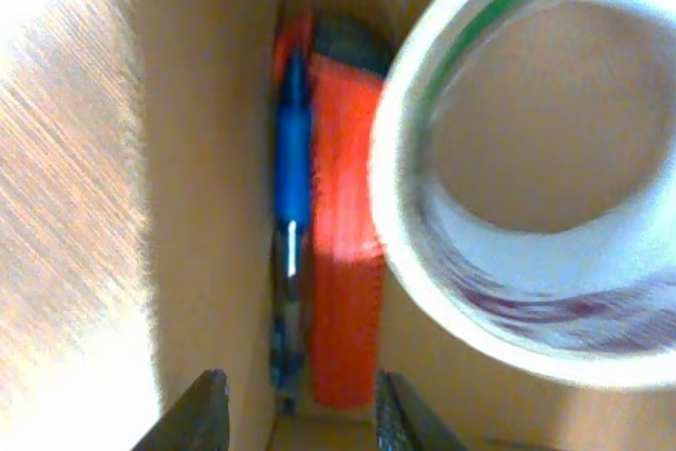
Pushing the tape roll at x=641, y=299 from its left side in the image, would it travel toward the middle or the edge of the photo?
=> The edge.
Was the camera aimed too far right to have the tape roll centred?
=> No.
